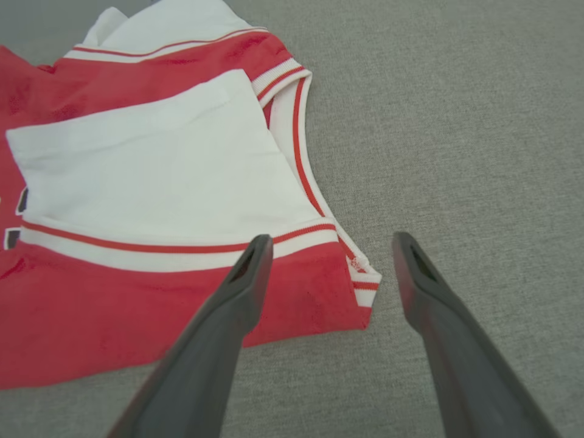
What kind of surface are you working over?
A plain grey, fabric-like surface.
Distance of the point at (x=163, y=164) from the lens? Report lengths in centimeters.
~18.2cm
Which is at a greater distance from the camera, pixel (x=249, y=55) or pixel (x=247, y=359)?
pixel (x=249, y=55)
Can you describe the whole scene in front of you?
A red and white garment with red-striped white trim is spread out and partly folded on the left side of a plain grey surface. Your two dark gripper fingers reach in from the bottom, one over the garment and the other just to its right. The right side of the surface is empty.
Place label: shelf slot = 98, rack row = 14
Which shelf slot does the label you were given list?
The label lists shelf slot 98.
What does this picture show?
A red and white piece of clothing with striped trim lies partly folded on a grey surface, with two dark gripper fingers in front of it.
